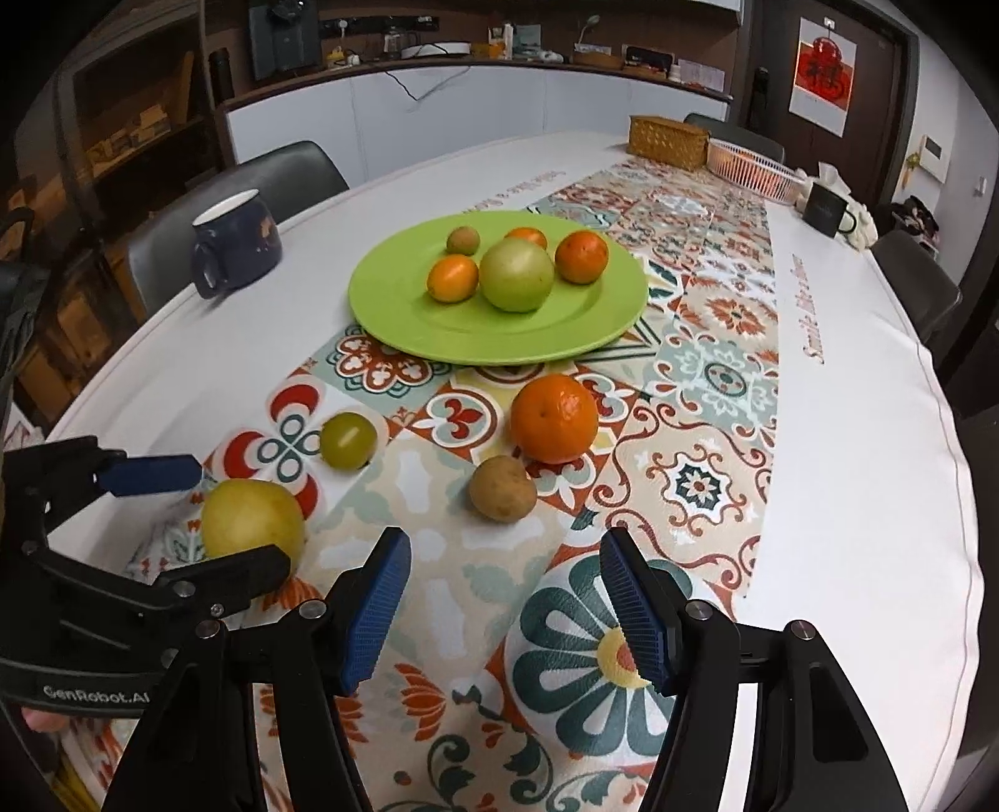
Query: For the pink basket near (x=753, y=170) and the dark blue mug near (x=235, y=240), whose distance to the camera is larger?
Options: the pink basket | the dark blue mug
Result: the pink basket
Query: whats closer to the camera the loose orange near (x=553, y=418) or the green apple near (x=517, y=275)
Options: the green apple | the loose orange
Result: the loose orange
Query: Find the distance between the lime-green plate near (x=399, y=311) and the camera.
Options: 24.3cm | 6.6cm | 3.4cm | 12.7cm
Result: 24.3cm
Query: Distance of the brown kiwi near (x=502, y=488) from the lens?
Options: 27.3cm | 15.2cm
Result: 15.2cm
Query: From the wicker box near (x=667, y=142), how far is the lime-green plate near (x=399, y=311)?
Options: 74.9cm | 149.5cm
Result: 74.9cm
